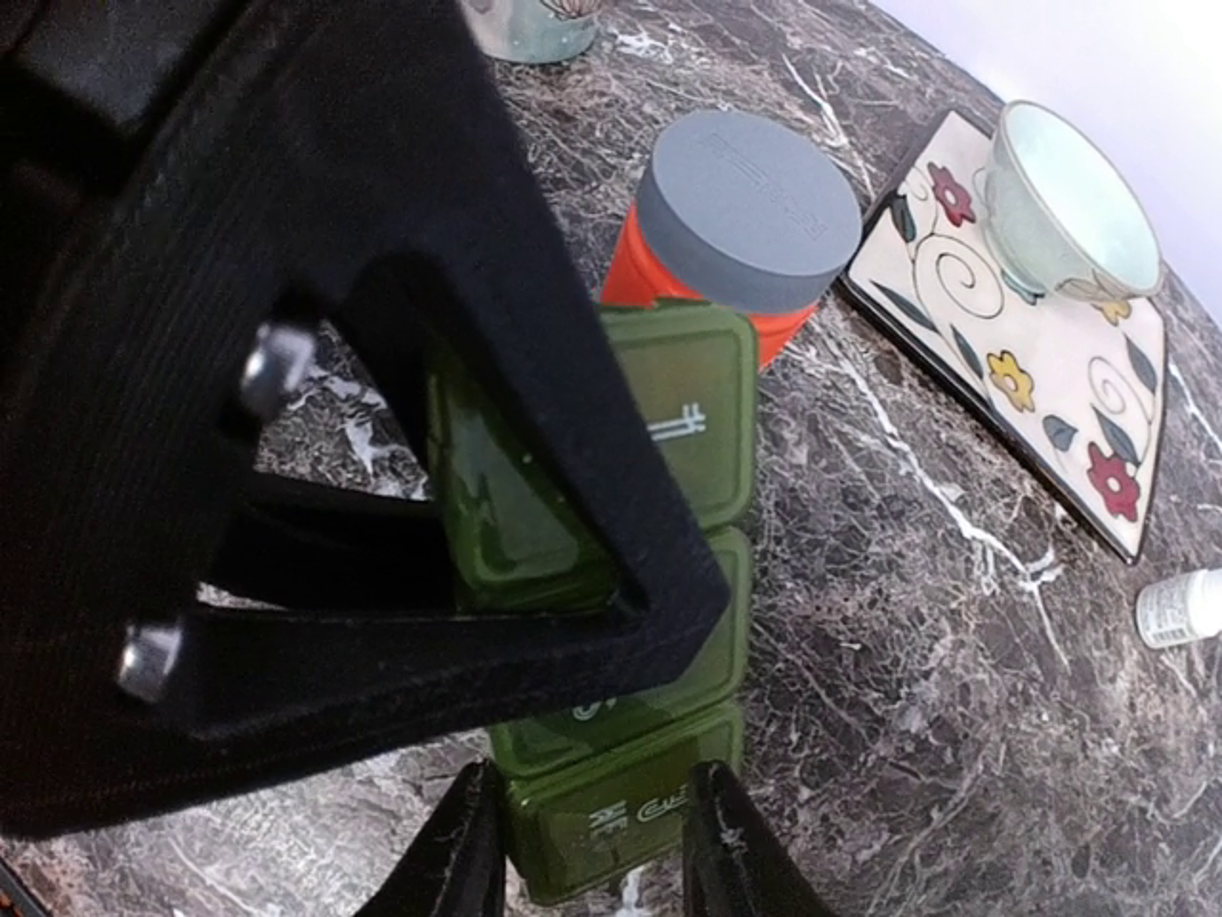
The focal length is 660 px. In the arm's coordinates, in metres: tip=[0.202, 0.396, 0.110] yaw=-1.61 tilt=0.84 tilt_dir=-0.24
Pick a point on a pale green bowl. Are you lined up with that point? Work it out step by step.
Pale green bowl: at (1083, 211)
Going straight down, the gripper lands at: (595, 791)
Gap right in the picture ~ 0.287 m
Gap up in the picture ~ 0.242 m
Picture right, in the arm's axes = (cos(yaw), sin(yaw)) = (cos(-1.61), sin(-1.61)) = (-0.039, -0.999)
Picture up, in the arm's axes = (-sin(yaw), cos(yaw)) = (0.999, -0.039)
Move = gap right * picture right + gap up * picture up = 0.287 * (-0.039, -0.999) + 0.242 * (0.999, -0.039) = (0.231, -0.296) m
New position = tip + move = (0.202, 0.396) + (0.231, -0.296) = (0.433, 0.100) m
Distance to move = sqrt(0.231**2 + (-0.296)**2) = 0.375 m
Lined up (within 0.02 m)? 0.375 >= 0.02, so no
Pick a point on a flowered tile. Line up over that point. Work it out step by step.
Flowered tile: at (1062, 373)
Going straight down, the gripper lands at: (595, 791)
Gap right in the picture ~ 0.265 m
Gap up in the picture ~ 0.157 m
Picture right, in the arm's axes = (cos(yaw), sin(yaw)) = (cos(-1.61), sin(-1.61)) = (-0.039, -0.999)
Picture up, in the arm's axes = (-sin(yaw), cos(yaw)) = (0.999, -0.039)
Move = gap right * picture right + gap up * picture up = 0.265 * (-0.039, -0.999) + 0.157 * (0.999, -0.039) = (0.147, -0.271) m
New position = tip + move = (0.202, 0.396) + (0.147, -0.271) = (0.349, 0.125) m
Distance to move = sqrt(0.147**2 + (-0.271)**2) = 0.308 m
Lined up already (within 0.02 m)? 0.308 >= 0.02, so no
